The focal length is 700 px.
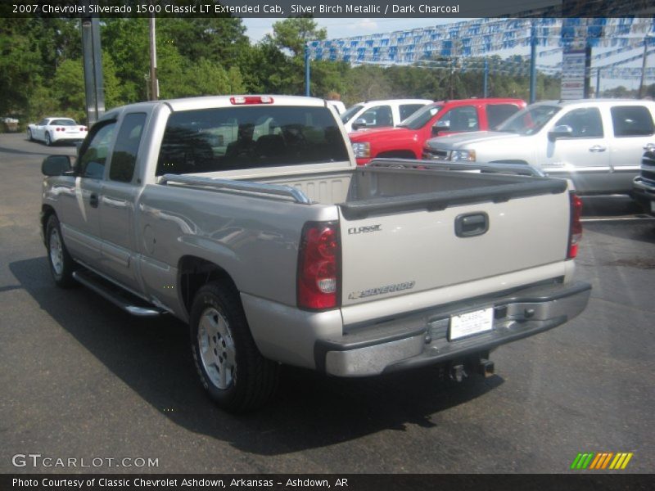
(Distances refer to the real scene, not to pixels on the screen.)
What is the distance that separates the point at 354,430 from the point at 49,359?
251 cm

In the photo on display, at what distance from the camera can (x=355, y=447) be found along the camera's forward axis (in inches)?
148

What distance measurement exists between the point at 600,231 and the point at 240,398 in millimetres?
7598

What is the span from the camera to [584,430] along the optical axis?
12.7 ft

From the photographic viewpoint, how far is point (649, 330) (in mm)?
5664

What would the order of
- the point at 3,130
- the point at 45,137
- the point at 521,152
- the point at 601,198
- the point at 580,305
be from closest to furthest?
the point at 580,305 < the point at 521,152 < the point at 601,198 < the point at 45,137 < the point at 3,130

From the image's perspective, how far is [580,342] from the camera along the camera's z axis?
5.38 metres

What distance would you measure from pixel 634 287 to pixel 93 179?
17.4ft

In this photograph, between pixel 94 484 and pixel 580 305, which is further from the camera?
pixel 580 305

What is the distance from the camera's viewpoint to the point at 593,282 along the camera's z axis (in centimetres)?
725

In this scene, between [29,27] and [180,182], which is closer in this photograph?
[180,182]

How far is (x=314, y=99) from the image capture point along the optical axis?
582 centimetres

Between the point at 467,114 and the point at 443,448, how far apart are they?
1069 cm

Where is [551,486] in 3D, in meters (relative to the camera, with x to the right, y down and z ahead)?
(1.08, 1.16, 3.35)

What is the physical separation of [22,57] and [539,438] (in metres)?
53.1

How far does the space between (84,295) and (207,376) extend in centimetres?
305

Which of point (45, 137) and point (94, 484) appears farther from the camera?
point (45, 137)

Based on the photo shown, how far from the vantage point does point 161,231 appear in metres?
4.62

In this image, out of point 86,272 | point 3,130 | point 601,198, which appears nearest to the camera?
point 86,272

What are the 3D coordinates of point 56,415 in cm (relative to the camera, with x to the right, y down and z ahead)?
(-163, 102, 419)

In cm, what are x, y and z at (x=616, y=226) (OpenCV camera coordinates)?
(434, -29, 1046)

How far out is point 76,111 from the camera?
4794 cm

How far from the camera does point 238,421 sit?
13.4 feet
